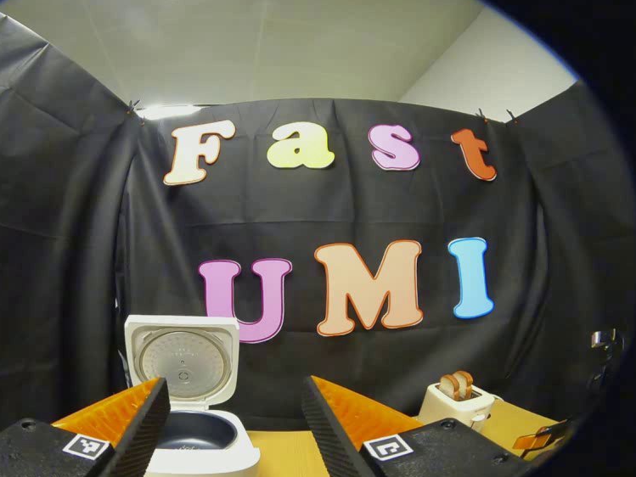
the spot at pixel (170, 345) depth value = 424 mm
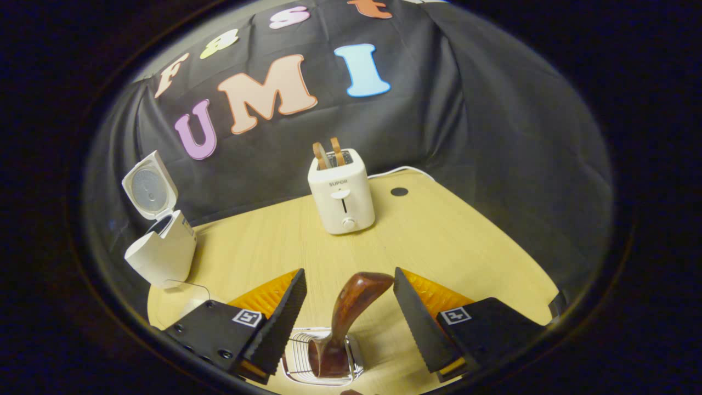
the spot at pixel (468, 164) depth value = 689 mm
